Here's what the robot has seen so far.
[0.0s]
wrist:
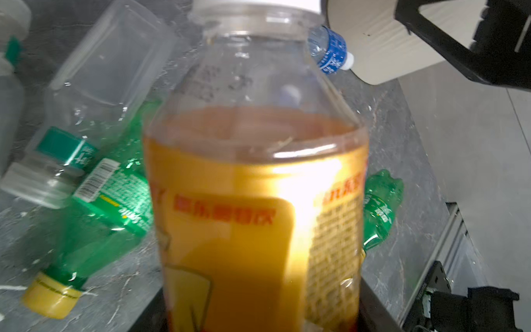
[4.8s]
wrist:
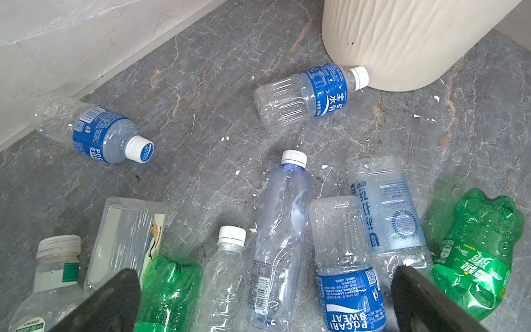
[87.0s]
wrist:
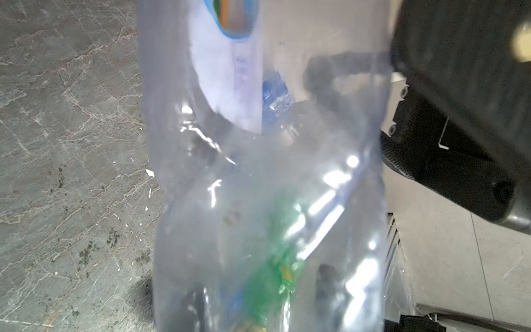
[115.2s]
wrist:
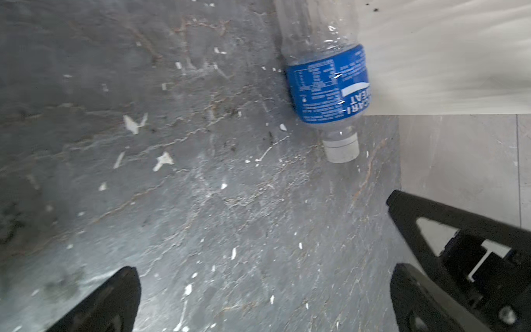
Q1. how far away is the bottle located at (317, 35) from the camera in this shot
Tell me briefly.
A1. The bottle located at (317, 35) sits 0.178 metres from the camera.

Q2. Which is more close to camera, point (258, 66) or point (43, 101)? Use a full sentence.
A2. Between point (43, 101) and point (258, 66), the nearer to the camera turns out to be point (43, 101).

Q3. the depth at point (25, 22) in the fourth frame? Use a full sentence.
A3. By my estimate, point (25, 22) in the fourth frame is 0.097 metres from the camera.

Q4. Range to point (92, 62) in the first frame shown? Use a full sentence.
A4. The image puts point (92, 62) in the first frame shown at a depth of 0.193 metres.

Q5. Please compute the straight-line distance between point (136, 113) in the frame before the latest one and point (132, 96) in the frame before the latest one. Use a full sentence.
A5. The direct distance between point (136, 113) in the frame before the latest one and point (132, 96) in the frame before the latest one works out to 0.015 metres.

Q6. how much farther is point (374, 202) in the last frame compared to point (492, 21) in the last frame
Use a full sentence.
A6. Compared with point (492, 21) in the last frame, point (374, 202) in the last frame is farther from the lens by 0.240 metres.

